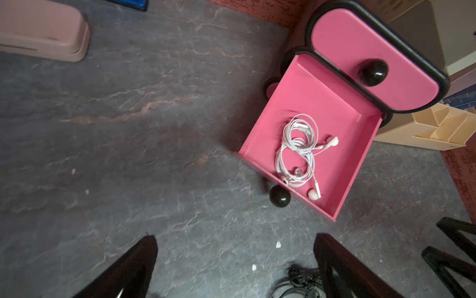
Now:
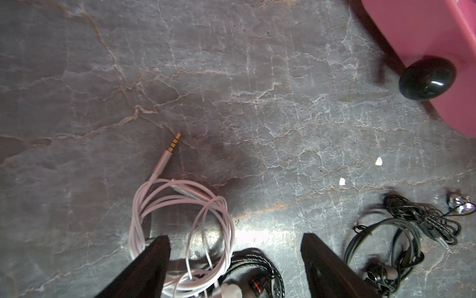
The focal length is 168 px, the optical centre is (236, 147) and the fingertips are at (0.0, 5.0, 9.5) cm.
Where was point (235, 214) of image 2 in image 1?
out of view
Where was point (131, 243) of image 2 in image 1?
out of view
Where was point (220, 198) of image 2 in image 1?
out of view
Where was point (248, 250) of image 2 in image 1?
out of view
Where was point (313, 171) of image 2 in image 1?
[231, 266]
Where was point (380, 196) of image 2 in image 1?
[285, 270]
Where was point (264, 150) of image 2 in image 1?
[194, 260]
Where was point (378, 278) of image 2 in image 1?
out of view
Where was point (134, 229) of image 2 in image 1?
out of view
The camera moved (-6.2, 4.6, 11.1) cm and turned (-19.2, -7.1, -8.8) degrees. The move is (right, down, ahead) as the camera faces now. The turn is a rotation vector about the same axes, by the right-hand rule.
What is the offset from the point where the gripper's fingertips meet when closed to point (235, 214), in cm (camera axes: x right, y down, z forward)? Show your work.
Match in image 1: out of view, so can't triangulate
Estimated depth: about 13.6 cm
Right of the camera: about 0.0 cm
Down from the camera: about 5.1 cm
Offset = (right, down, depth) - fingertips = (0.0, 5.1, 13.6) - (0.0, 5.0, 9.5) = (0.0, 0.1, 4.1) cm
Between the fingers? no
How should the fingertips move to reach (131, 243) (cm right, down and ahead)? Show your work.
Match in image 1: out of view, so can't triangulate
Estimated depth: about 10.9 cm
Right of the camera: about -6.9 cm
Down from the camera: about 5.9 cm
Offset = (right, down, depth) - fingertips = (-6.9, 5.9, 10.9) - (0.0, 5.0, 9.5) = (-6.9, 0.9, 1.4) cm
Between the fingers? no
